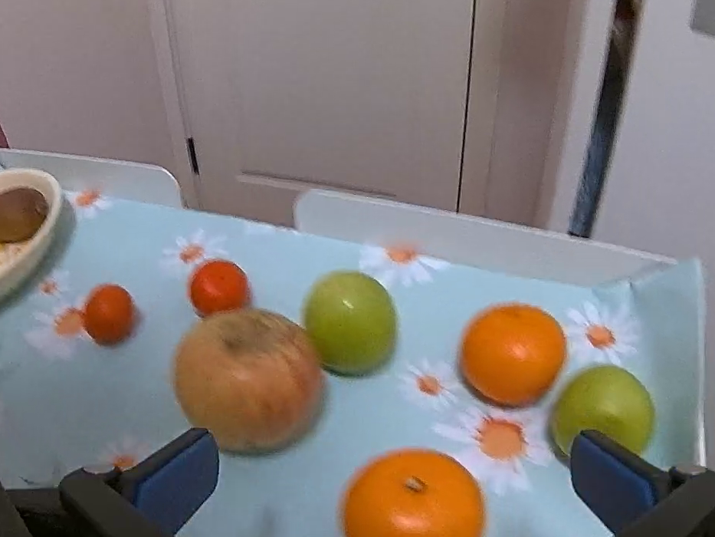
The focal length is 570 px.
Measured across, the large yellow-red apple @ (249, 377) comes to 0.071 m.
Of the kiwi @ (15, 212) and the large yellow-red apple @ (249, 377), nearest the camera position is the large yellow-red apple.
